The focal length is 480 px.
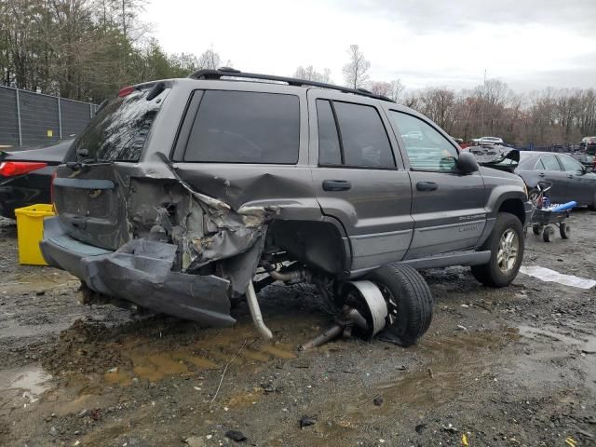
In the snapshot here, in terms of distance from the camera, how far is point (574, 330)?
451 cm

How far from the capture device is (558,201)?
479 inches

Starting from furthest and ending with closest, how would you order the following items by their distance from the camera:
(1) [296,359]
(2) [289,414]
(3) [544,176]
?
1. (3) [544,176]
2. (1) [296,359]
3. (2) [289,414]

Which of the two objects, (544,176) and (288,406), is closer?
(288,406)

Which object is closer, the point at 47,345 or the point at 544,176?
the point at 47,345

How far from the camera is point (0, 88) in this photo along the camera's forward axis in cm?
1311

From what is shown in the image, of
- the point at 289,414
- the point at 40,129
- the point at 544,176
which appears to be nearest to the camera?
the point at 289,414

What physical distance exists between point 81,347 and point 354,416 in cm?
215

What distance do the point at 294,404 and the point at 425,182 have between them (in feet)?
7.71

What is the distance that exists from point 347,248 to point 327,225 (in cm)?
25

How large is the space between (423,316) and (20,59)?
78.5 ft

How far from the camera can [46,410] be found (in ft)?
9.35

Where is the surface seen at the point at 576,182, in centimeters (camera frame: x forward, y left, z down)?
(1252, -723, -107)

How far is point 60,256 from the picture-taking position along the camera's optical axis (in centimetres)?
351

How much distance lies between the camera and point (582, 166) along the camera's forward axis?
1286cm

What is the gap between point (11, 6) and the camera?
19.5 metres

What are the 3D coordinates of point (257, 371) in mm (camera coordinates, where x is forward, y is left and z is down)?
(3439, 289, 1051)

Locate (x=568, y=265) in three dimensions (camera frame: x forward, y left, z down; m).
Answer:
(7.12, -3.99, 0.62)

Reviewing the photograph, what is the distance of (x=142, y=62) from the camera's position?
3247 centimetres

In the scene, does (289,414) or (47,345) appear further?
(47,345)

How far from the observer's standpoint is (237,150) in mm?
3334

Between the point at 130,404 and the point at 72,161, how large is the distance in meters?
1.94

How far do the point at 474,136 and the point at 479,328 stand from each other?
2365 inches
